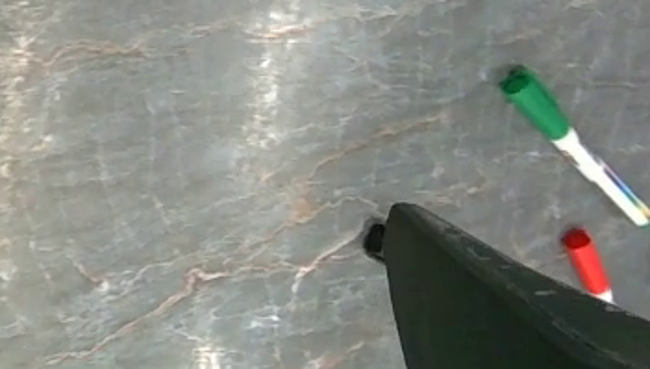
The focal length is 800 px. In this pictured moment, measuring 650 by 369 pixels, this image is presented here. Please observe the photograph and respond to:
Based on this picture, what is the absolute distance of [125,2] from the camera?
226mm

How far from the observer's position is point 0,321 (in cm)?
24.7

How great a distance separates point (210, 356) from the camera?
0.31 m

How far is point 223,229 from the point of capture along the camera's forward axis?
28.4cm

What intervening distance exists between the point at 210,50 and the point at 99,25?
39mm

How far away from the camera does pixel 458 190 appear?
349mm

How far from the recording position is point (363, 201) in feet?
1.05

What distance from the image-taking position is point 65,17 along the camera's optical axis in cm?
21.7

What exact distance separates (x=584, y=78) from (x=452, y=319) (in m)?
0.27

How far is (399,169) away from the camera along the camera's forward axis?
1.059ft

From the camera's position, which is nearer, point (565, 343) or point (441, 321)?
point (565, 343)

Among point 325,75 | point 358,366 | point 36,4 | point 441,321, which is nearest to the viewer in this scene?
point 441,321

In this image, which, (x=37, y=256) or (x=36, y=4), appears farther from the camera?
(x=37, y=256)

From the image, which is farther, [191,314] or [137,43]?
[191,314]

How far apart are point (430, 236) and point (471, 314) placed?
0.02m

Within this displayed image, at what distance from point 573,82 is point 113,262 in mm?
211

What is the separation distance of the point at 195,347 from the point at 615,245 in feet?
0.77

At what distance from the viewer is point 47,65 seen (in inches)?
8.65

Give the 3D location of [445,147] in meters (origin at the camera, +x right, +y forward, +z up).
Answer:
(0.046, 0.333, 0.015)

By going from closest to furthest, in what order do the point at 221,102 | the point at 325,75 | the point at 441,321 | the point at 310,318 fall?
the point at 441,321
the point at 221,102
the point at 325,75
the point at 310,318

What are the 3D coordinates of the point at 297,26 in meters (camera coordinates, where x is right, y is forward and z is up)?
(-0.010, 0.266, 0.052)

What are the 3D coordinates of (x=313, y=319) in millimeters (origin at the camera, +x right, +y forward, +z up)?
(-6, 332, -54)

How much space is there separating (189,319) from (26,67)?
4.65 inches
